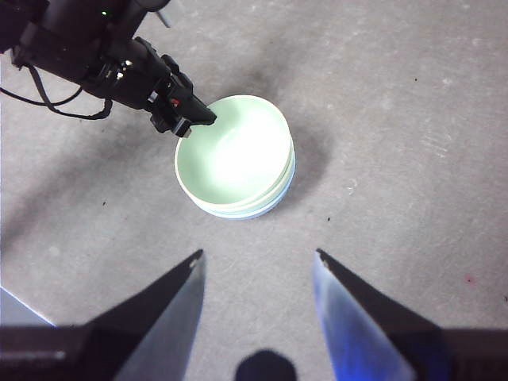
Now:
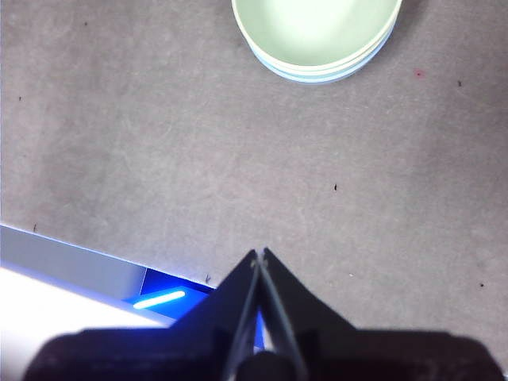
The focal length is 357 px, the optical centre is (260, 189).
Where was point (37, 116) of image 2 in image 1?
[114, 223]
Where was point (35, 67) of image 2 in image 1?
[127, 182]
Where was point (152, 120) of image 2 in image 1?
[216, 253]
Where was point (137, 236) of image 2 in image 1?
hidden
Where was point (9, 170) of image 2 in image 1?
[69, 264]
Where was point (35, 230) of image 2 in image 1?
hidden
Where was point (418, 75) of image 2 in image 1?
[469, 279]
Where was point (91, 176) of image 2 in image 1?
hidden
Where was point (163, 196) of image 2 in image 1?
[206, 330]
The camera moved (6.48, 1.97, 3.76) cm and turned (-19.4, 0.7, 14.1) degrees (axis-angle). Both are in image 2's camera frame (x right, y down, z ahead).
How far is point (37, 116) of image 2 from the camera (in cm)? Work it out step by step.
Match in image 1: (114, 223)
Lens distortion: small
Corrected for the turn = (114, 223) rotated by (19.4, -0.7, -14.1) degrees = (105, 138)
Shift in x = 105 - 37 = 68 px
Pixels from centre = 105 - 260 = -155 px
Depth = (focal length · move right - pixels from centre · move ahead) / shift = (357 · 6.48 - (-155) · 3.76) / 68 = (2313.36 - (-582.8)) / 68 = 2896.16 / 68 = 42.6 cm
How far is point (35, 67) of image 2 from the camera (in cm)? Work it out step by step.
Match in image 1: (127, 182)
Lens distortion: small
Corrected for the turn = (127, 182) rotated by (19.4, -0.7, -14.1) degrees = (102, 93)
Shift in x = 102 - 35 = 67 px
Pixels from centre = 102 - 260 = -158 px
Depth = (focal length · move right - pixels from centre · move ahead) / shift = (357 · 6.48 - (-158) · 3.76) / 67 = (2313.36 - (-594.08)) / 67 = 2907.44 / 67 = 43.4 cm
